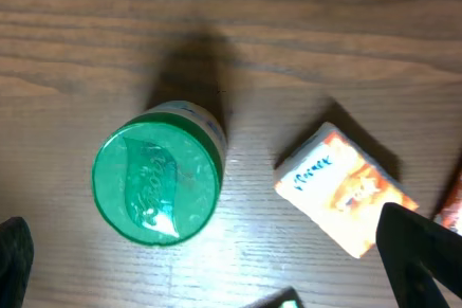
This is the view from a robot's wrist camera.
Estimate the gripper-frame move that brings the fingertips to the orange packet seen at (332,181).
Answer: 3.2 inches right; 2.0 inches down; 4.0 inches forward
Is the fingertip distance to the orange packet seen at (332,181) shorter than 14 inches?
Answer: yes
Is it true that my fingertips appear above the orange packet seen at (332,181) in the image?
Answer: no
